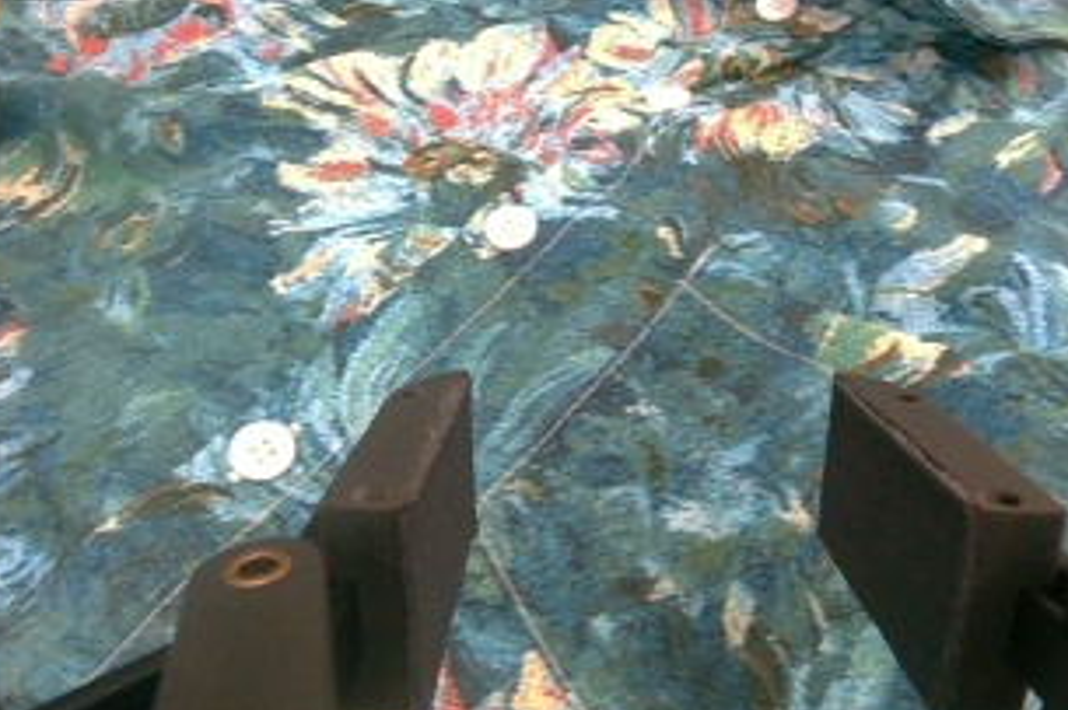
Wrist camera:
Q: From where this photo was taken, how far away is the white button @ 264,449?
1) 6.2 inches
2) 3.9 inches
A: 1
